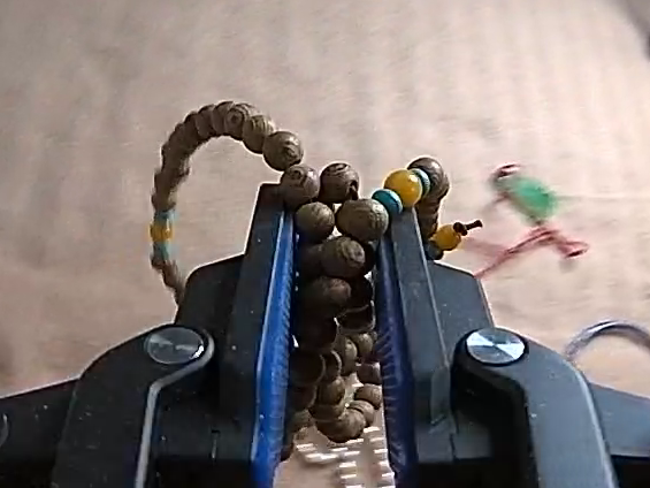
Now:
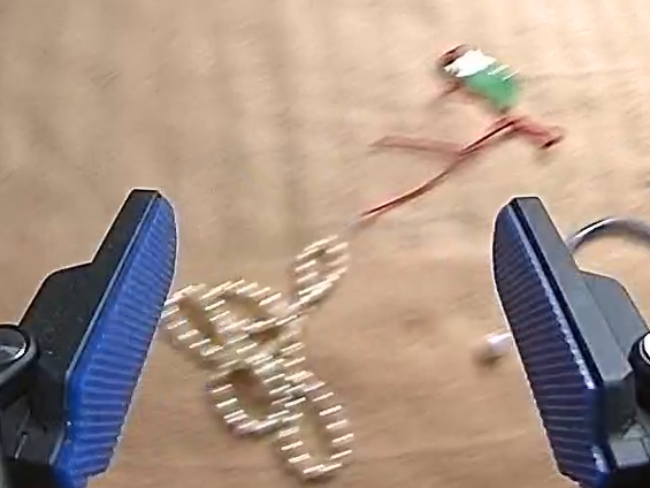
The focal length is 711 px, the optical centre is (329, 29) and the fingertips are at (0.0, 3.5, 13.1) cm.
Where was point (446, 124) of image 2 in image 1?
[495, 228]
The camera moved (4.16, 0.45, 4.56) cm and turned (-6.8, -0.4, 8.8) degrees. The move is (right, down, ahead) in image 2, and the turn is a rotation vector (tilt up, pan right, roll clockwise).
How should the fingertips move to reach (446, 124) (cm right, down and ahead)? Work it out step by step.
Same point in image 1: (495, 228)
Lens distortion: too large to triangulate
Depth by eye ~ 26.1 cm
Right of the camera ~ 4.4 cm
Down from the camera ~ 3.6 cm
Offset = (right, down, depth) - fingertips = (4.4, 3.6, 26.1) - (0.0, 3.5, 13.1) = (4.4, 0.1, 13.0) cm
Is that point where the fingertips would close? no
